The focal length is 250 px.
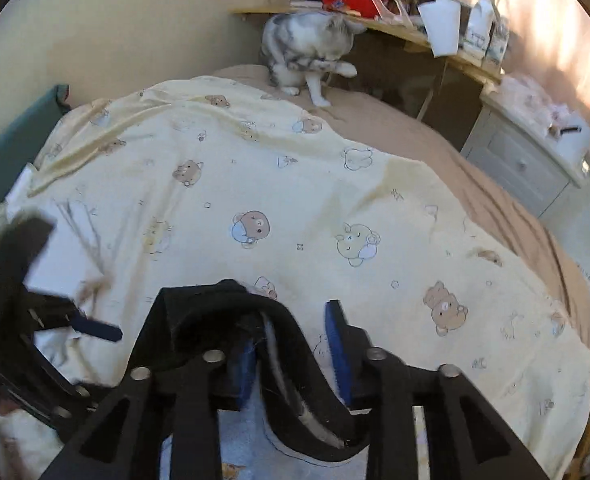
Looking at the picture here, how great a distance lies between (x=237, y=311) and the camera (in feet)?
0.430

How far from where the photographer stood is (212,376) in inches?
2.80

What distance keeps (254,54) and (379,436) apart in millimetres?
752

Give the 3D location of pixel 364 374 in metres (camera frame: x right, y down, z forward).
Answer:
(0.024, 0.047, 0.075)

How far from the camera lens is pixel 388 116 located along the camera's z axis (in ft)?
0.975

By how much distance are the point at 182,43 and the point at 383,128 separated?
29.94 inches

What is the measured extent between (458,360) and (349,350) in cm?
16.1

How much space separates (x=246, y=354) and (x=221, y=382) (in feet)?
0.058

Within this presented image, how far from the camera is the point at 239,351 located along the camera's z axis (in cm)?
8.8

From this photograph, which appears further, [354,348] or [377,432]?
[354,348]

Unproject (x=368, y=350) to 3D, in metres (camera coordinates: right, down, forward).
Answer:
(0.027, 0.041, 0.084)

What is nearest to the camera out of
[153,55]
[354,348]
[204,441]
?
[204,441]

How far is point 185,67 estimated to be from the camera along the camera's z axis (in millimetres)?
546

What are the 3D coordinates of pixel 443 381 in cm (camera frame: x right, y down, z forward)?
(5.0, 4.7, 6.3)

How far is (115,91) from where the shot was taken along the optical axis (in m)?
0.506

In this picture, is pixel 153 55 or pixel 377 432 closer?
pixel 377 432

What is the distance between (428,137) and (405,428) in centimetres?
34.5

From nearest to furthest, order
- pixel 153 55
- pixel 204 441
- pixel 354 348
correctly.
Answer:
pixel 204 441 → pixel 354 348 → pixel 153 55

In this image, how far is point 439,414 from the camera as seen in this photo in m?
0.055

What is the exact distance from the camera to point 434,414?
0.189 feet

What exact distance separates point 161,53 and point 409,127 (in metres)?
0.781

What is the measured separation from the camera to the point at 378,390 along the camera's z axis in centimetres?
6.6

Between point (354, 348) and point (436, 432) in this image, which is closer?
point (436, 432)
